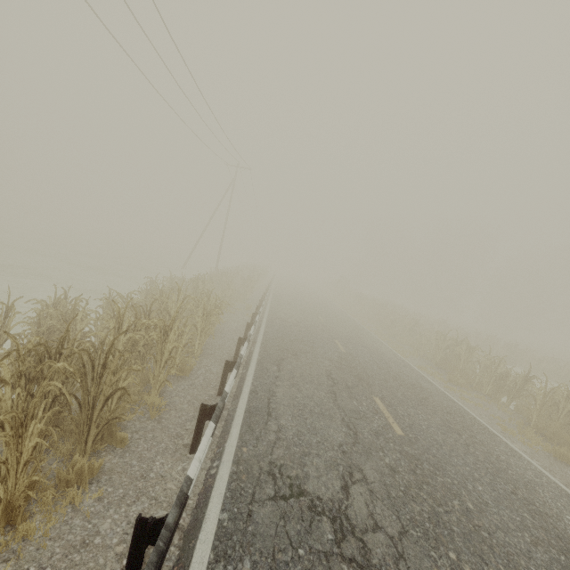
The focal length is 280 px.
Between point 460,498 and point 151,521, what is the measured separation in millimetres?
4971

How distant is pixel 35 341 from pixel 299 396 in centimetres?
611

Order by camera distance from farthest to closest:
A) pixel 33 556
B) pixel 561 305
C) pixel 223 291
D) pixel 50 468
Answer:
pixel 561 305 > pixel 223 291 > pixel 50 468 > pixel 33 556

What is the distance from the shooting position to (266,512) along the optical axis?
372cm

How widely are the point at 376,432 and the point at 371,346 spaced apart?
8833 mm

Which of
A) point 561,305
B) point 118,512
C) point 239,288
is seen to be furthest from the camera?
point 561,305

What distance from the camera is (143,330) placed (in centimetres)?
620

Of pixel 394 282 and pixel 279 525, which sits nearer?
pixel 279 525

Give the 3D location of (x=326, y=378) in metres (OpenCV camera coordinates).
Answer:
(1.26, 2.86, 8.68)

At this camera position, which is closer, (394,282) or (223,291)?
(223,291)

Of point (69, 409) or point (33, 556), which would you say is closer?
point (33, 556)

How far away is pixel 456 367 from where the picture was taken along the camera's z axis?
13.5 m

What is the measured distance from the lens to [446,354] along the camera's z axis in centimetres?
1505

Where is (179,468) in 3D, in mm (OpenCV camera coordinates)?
(-1590, 2770, 4293)

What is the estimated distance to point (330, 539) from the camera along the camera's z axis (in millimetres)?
3533

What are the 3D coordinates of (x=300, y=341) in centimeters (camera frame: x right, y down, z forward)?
(67, 243, 1225)

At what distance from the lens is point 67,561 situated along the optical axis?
9.34ft

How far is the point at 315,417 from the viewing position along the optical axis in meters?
6.33

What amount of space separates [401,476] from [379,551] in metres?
1.72

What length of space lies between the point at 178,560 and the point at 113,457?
188 cm

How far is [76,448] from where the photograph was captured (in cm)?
421

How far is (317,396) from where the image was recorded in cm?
736
